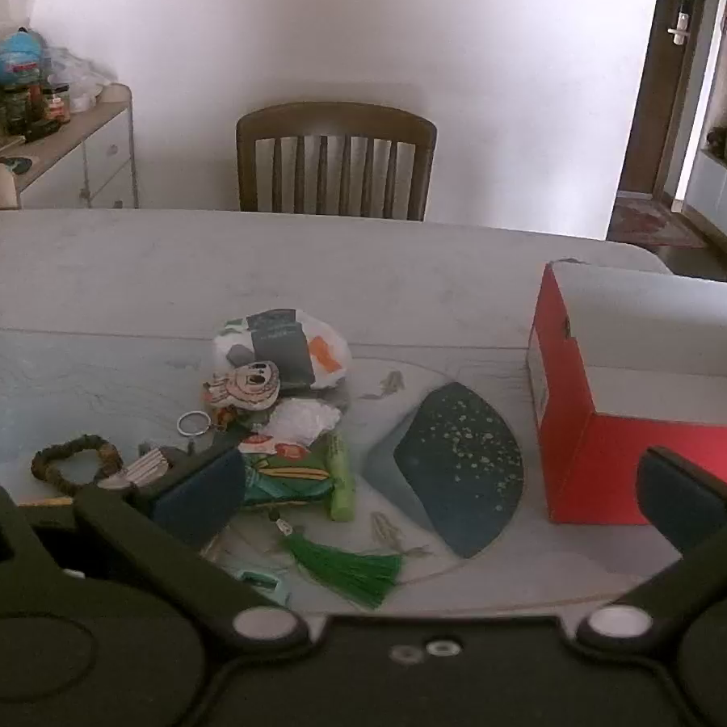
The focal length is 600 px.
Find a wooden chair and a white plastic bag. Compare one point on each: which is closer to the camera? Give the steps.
Wooden chair: pixel (338, 159), depth ≈ 133.7 cm
White plastic bag: pixel (277, 353), depth ≈ 46.0 cm
Comparison: 46.0 < 133.7
Answer: white plastic bag
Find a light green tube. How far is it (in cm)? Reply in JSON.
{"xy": [342, 478], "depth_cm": 40.0}
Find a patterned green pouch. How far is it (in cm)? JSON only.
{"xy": [289, 478], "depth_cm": 37.0}
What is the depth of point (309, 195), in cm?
135.7
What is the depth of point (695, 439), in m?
0.356
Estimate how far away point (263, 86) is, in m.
1.296
